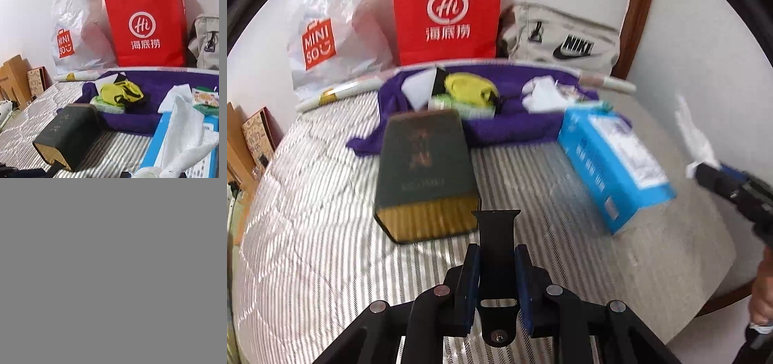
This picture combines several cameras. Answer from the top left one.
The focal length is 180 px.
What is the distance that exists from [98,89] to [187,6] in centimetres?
41.0

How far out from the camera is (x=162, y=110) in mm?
317

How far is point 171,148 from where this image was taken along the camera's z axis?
0.120 meters

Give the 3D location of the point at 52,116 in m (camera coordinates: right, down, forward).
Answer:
(-0.164, 0.070, 0.484)

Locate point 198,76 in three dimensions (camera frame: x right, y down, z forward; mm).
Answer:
(220, -39, 407)

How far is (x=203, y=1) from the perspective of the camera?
0.488 metres

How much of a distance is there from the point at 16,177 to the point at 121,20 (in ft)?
1.660

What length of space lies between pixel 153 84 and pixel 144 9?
0.766 feet

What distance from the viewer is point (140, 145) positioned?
0.297 metres

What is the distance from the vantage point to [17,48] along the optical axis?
1057mm

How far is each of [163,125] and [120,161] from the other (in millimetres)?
99

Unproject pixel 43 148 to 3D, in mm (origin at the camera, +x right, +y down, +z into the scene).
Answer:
(-122, 95, 285)

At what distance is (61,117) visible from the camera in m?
0.331

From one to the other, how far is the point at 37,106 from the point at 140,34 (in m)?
0.407

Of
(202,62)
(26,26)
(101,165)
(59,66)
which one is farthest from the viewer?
(26,26)

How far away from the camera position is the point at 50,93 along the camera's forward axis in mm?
645

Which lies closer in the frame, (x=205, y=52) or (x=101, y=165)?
(x=101, y=165)

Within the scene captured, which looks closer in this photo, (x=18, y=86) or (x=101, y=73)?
(x=101, y=73)

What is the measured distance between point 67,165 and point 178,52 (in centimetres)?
43.5

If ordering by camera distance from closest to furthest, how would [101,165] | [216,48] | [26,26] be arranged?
[101,165], [216,48], [26,26]

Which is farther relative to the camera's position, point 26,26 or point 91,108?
point 26,26

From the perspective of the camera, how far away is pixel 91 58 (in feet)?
2.024

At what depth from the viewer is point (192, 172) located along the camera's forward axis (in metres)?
0.156
